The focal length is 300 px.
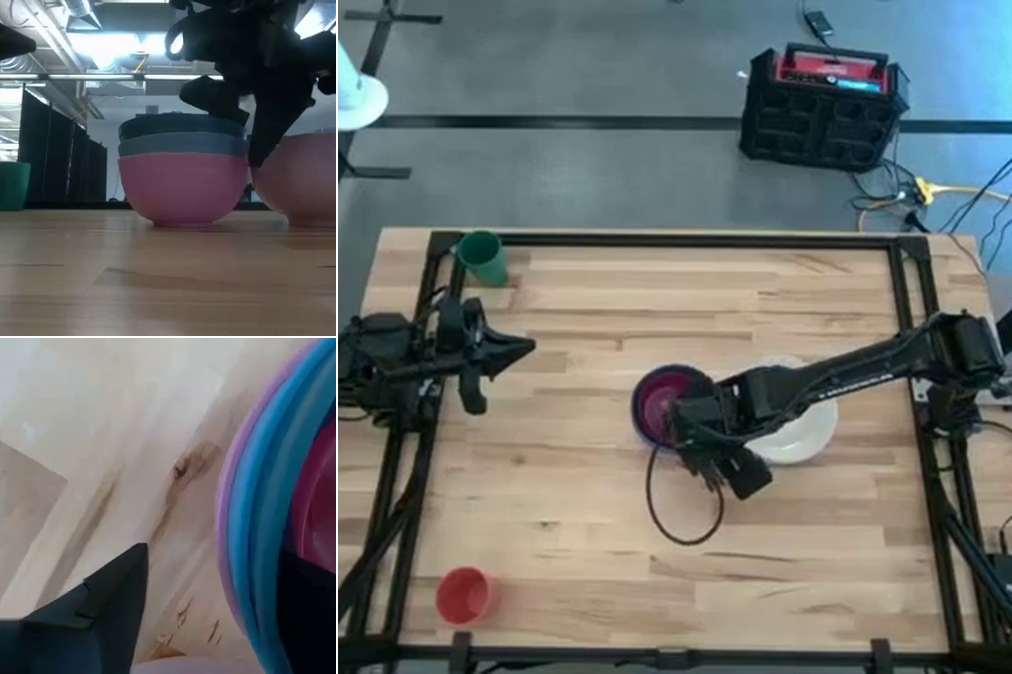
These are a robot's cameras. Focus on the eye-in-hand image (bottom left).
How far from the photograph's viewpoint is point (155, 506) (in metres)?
0.17

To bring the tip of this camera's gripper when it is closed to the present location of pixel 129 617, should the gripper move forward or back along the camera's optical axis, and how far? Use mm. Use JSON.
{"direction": "back", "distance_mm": 29}

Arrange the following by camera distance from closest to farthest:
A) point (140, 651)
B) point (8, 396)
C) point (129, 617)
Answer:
point (129, 617) → point (8, 396) → point (140, 651)

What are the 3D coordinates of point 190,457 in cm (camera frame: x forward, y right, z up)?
(16.6, 1.2, 2.7)

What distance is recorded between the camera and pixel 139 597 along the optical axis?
0.09 metres

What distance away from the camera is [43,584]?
0.17 metres

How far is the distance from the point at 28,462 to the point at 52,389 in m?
0.04

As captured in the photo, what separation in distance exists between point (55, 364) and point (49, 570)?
0.11 meters

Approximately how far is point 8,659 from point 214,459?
0.14 metres

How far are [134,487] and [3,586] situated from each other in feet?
0.30

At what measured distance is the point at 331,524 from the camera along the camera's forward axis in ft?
0.44

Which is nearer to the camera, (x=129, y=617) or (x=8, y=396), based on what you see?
(x=129, y=617)

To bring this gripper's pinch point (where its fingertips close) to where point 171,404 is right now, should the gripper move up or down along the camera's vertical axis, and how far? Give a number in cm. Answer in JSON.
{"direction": "up", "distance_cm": 7.3}

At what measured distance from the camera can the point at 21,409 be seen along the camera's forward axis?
0.16m

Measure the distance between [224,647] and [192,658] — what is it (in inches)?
0.83

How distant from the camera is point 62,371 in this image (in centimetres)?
15.6

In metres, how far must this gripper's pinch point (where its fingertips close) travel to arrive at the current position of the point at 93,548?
0.08

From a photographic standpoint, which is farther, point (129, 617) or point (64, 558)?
point (64, 558)

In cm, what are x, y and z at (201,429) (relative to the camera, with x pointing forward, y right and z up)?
(16.5, 1.8, 4.1)

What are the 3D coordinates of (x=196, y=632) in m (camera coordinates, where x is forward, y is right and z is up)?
(0.180, 0.017, -0.076)

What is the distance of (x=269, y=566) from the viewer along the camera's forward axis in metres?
0.09

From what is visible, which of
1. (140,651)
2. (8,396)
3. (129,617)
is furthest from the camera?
(140,651)

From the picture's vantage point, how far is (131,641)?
3.28 inches

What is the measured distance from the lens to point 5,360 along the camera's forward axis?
15.3cm

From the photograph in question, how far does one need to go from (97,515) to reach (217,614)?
0.300 feet

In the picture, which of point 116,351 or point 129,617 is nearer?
point 129,617

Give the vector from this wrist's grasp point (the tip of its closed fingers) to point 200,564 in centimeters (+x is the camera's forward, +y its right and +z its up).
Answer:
(6.6, 0.4, -1.5)
